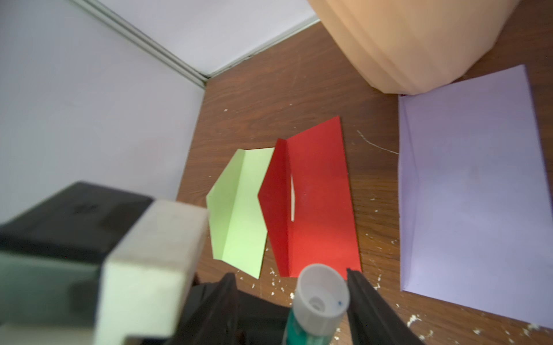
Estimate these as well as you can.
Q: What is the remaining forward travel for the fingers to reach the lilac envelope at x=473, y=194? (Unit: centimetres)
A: 11.5 centimetres
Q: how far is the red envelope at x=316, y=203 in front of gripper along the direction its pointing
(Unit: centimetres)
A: 20.0 centimetres
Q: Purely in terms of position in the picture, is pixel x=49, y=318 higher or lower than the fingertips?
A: Lower
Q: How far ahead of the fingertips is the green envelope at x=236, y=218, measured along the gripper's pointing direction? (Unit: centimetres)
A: 27.1 centimetres
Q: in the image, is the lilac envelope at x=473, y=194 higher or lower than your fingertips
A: Higher
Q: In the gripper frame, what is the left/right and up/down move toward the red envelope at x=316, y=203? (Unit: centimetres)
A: 5.1 centimetres right, 9.3 centimetres down
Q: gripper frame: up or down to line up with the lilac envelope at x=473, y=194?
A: Down
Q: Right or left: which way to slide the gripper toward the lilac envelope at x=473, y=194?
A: Right
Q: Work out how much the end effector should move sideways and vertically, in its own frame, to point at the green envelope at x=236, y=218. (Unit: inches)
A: 4.2 inches left, 7.1 inches down
